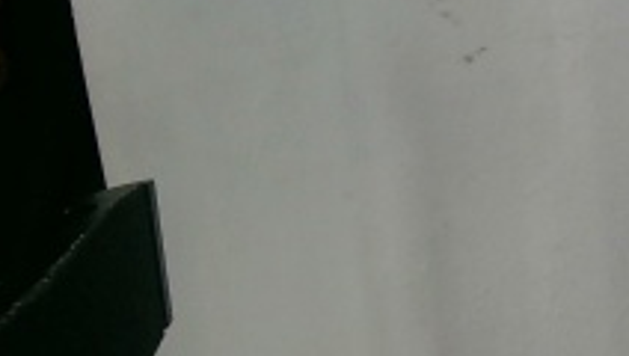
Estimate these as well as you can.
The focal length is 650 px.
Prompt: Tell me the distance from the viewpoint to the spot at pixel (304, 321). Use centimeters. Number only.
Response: 20.8

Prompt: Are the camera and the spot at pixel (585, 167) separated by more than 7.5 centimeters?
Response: Yes

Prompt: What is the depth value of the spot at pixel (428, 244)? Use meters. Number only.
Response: 0.198

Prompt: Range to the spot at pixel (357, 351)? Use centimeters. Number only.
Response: 20.5

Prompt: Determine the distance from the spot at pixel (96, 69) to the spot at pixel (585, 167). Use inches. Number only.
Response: 6.1

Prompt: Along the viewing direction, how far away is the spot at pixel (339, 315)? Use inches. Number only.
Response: 8.1

